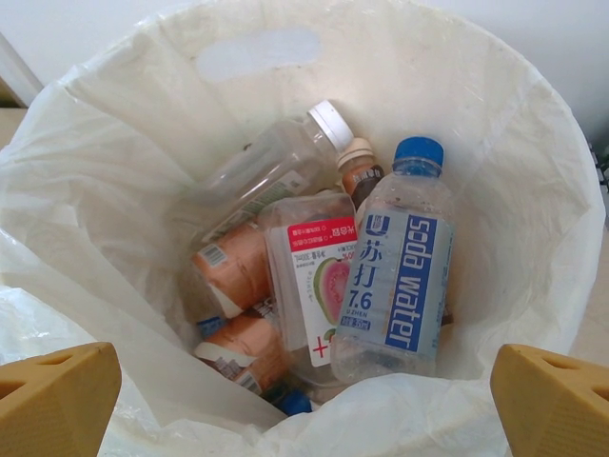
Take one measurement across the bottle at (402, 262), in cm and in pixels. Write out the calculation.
Physical size ~ 5.1 cm
Edge pixels: (354, 255), (447, 269)
Size in pixels = sqrt((447 - 354)**2 + (269 - 255)**2) = 94 px
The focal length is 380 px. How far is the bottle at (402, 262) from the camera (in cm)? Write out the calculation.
Depth = focal length * physical size / size in pixels = 380 * 5.1 / 94 = 20.6 cm
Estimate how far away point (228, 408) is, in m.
0.232
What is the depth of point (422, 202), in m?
0.220
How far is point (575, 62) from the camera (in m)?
0.491
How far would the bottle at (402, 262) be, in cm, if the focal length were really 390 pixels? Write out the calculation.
Depth = focal length * physical size / size in pixels = 390 * 5.1 / 94 = 21.2 cm
